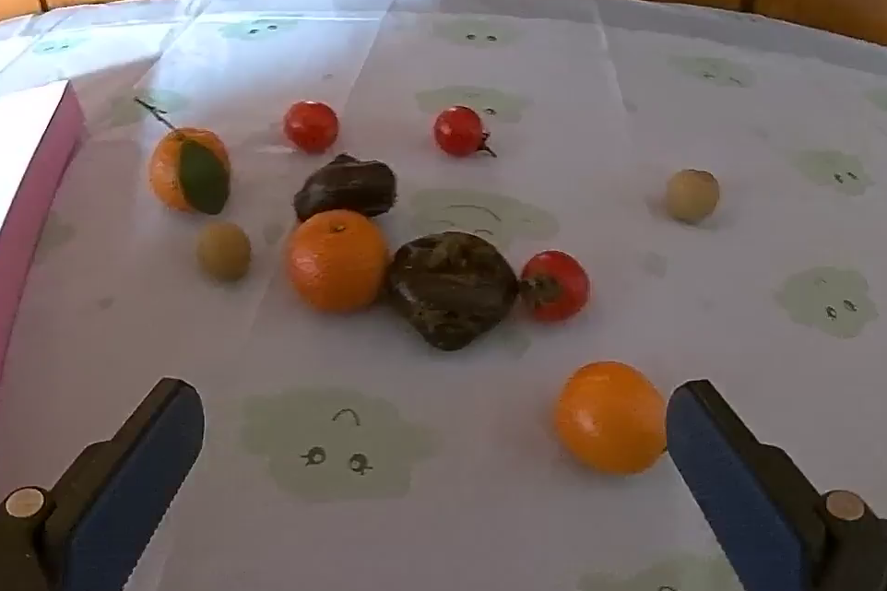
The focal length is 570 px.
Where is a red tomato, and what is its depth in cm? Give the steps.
Pixel: (555, 285)
Edge pixels: (538, 253), (570, 317)
Span in pixels = √((570 − 538)² + (317 − 253)²) = 72 px
True span ≈ 2.7 cm
Distance = focal length × true span ÷ span in pixels = 570 × 2.7 ÷ 72 = 21.4 cm
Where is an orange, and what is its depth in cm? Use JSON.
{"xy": [611, 409], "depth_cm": 15.9}
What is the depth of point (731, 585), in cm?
13.5
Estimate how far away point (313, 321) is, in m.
0.215
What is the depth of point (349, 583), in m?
0.142
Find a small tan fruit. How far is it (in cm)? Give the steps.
Pixel: (222, 242)
Edge pixels: (224, 221), (224, 281)
Span in pixels = 281 − 221 = 60 px
True span ≈ 2.5 cm
Distance = focal length × true span ÷ span in pixels = 570 × 2.5 ÷ 60 = 23.8 cm
